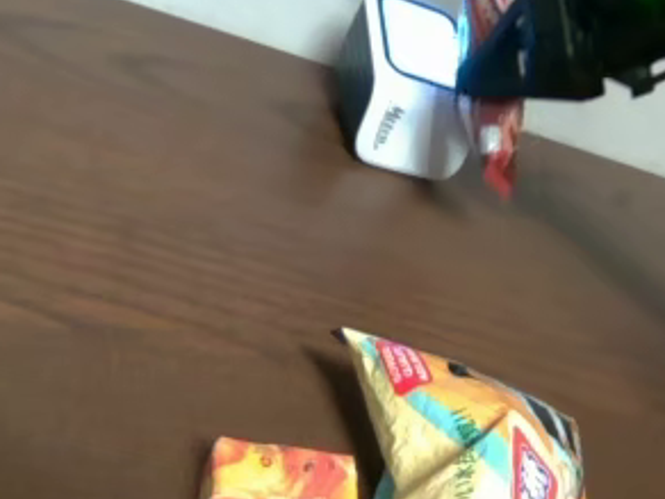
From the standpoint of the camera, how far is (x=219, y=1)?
0.56m

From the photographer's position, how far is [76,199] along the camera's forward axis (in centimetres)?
35.8

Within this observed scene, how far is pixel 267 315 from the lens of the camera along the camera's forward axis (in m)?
0.35

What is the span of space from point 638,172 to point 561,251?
0.849 ft

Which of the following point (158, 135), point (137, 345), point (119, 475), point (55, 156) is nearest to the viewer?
point (119, 475)

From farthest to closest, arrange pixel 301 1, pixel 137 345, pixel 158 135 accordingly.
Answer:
1. pixel 301 1
2. pixel 158 135
3. pixel 137 345

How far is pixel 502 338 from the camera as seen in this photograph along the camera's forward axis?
42.2 cm

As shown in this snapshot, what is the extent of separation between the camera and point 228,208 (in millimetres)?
406

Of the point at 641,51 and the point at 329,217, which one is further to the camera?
the point at 329,217

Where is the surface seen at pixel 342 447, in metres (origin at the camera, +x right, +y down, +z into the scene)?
(0.004, 0.084, 0.311)

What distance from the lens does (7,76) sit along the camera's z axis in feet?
1.35

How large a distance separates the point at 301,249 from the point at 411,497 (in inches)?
7.16

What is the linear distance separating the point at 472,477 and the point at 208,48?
0.40 metres

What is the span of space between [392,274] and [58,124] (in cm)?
20.2

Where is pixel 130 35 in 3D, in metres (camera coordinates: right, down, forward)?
(-0.138, -0.147, 0.508)

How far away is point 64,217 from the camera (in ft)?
1.13

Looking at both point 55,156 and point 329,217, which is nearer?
point 55,156

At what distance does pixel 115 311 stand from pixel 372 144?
24.0 centimetres

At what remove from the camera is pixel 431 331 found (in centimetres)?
39.8

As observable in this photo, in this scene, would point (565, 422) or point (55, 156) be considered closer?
point (565, 422)

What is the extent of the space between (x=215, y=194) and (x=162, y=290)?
0.291 ft

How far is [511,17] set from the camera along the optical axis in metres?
0.42

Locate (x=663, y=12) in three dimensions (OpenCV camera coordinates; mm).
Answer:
(161, -115, 362)
